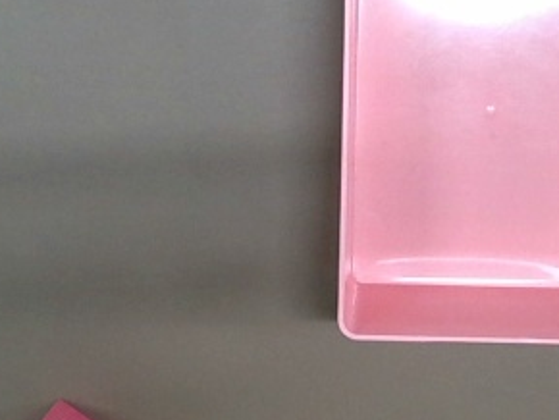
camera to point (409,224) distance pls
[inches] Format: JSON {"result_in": 24.9}
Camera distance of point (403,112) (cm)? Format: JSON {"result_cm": 61.2}
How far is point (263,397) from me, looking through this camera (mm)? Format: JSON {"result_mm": 683}
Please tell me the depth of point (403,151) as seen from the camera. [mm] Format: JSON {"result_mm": 619}
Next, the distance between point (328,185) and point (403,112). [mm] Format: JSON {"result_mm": 88}
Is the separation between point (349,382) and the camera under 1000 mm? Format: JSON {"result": true}
